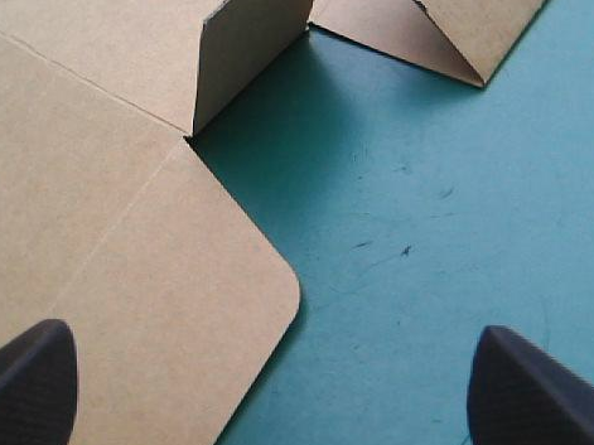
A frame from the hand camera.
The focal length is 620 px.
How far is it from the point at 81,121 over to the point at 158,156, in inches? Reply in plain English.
distance from the point at 81,121 to the point at 158,156 is roughly 2.2 inches
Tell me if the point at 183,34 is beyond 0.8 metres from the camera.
No.
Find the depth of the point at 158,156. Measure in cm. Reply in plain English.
The depth of the point at 158,156 is 31.2 centimetres.
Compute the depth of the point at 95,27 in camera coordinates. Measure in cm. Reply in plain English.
The estimated depth of the point at 95,27 from the camera is 36.8 centimetres.
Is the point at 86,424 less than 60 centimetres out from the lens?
Yes.
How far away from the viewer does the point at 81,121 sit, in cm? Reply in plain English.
The z-distance from the camera to the point at 81,121 is 33.3 centimetres.
